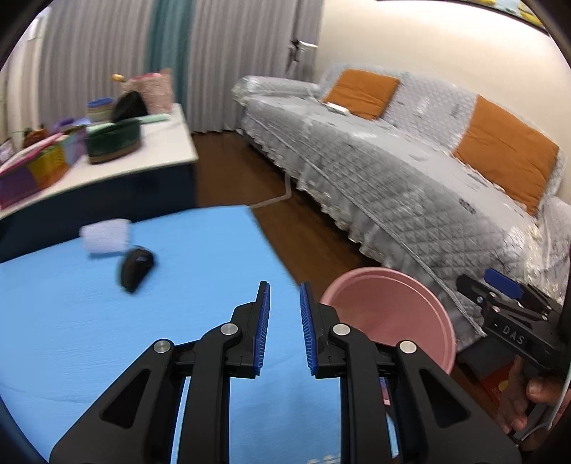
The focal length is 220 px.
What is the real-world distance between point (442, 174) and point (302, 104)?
1015 millimetres

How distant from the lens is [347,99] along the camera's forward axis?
1.239 m

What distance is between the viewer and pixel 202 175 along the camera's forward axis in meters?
1.218

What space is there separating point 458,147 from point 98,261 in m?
1.310

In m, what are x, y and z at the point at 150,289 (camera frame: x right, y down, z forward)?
(-0.178, 0.074, 0.241)

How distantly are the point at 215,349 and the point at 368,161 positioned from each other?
69.8 centimetres

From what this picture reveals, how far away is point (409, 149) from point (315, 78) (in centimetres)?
188.9

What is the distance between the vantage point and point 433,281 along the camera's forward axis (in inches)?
19.78

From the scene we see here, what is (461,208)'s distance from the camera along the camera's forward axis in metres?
0.403

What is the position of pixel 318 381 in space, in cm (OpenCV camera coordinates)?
(3.3, 15.3, 18.8)

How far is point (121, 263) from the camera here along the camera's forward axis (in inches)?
8.89

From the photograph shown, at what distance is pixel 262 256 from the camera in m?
0.320

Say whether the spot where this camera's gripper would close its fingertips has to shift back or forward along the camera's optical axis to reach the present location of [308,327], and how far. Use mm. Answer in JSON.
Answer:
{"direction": "back", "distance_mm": 49}

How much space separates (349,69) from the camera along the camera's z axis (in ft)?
4.247

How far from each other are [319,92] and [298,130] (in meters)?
1.048

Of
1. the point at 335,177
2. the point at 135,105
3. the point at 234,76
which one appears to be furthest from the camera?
the point at 234,76

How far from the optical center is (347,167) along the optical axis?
0.730 meters

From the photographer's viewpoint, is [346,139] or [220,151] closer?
[346,139]

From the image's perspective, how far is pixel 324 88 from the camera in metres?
1.576

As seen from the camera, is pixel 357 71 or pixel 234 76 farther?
pixel 234 76

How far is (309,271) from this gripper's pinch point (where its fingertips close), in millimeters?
626

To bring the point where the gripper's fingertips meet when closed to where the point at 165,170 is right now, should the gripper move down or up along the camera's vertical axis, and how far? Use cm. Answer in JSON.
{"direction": "up", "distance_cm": 14.0}

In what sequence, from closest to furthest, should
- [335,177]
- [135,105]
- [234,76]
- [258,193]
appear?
[135,105] < [335,177] < [258,193] < [234,76]

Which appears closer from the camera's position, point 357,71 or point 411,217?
point 411,217

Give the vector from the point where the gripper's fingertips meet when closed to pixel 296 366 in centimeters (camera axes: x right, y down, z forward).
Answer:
(1.1, 10.5, 6.9)

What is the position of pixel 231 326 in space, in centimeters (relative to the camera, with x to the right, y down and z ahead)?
(-2.0, 3.5, 7.5)

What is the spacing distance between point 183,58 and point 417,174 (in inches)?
81.96
